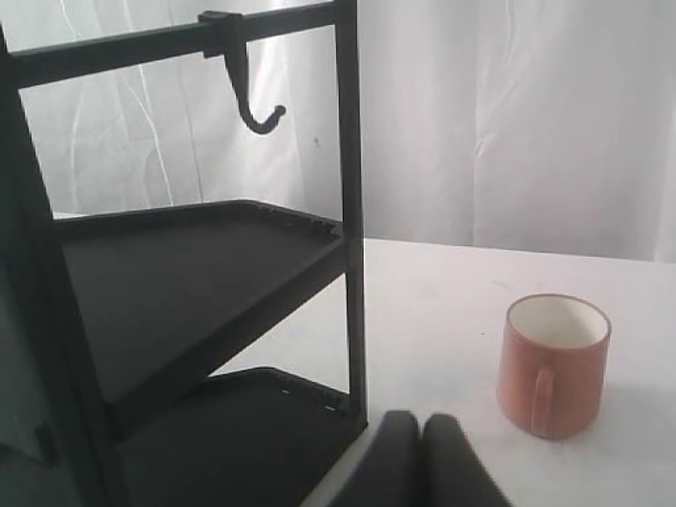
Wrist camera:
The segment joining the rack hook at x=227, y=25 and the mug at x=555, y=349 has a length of 30.8 centimeters.
